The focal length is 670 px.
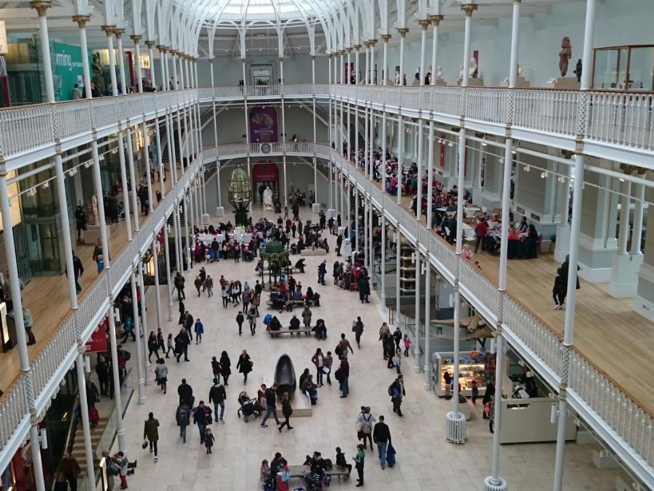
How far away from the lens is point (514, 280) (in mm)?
15398

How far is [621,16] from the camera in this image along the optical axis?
15.4 meters

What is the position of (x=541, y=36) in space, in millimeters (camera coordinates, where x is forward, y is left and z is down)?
(19349, -6122, -5960)

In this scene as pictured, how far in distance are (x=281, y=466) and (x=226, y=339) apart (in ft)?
29.4

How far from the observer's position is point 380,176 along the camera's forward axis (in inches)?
1098

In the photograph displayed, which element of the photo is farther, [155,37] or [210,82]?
[210,82]

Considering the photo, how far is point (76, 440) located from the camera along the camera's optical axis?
48.7 ft

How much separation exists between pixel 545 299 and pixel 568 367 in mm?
3860

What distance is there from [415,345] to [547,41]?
947cm

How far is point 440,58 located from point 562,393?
23.1 m

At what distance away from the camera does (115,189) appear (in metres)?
25.6

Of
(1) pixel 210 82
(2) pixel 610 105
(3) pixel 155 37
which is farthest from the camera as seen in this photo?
(1) pixel 210 82

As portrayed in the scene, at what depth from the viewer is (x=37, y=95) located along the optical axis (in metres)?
19.4

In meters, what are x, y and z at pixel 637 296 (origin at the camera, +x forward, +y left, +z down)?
(13.70, -6.23, 1.02)

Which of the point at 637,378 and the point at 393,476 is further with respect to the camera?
the point at 393,476

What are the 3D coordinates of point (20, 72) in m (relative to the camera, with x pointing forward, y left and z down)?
(18.83, 8.86, -4.99)

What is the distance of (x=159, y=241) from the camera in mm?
26676

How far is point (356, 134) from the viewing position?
2907 cm

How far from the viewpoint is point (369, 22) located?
27.2 meters

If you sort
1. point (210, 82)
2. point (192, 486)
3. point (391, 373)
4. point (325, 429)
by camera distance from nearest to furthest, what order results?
point (192, 486) < point (325, 429) < point (391, 373) < point (210, 82)

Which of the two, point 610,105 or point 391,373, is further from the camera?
point 391,373

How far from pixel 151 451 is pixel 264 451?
2.67 metres

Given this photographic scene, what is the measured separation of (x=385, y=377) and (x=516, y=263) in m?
5.29
